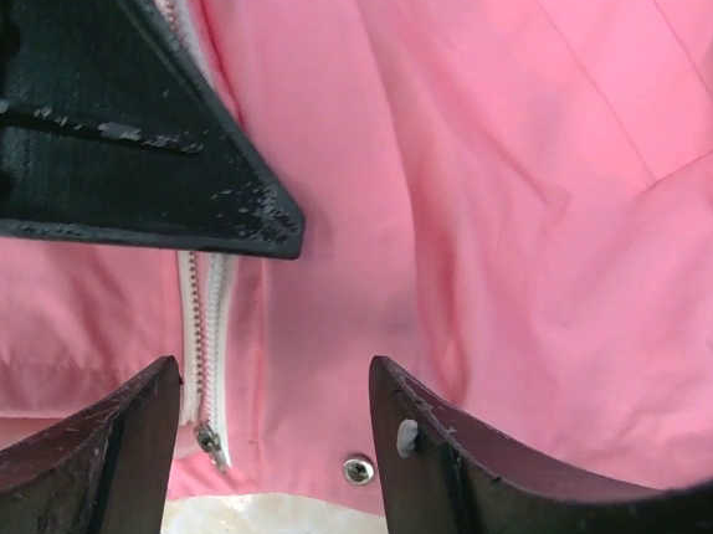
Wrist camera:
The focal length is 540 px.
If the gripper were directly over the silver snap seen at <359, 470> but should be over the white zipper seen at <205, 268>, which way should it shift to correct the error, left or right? left
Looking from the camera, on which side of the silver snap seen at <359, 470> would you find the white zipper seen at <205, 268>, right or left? left
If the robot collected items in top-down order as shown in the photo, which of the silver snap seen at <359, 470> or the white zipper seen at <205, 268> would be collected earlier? the white zipper
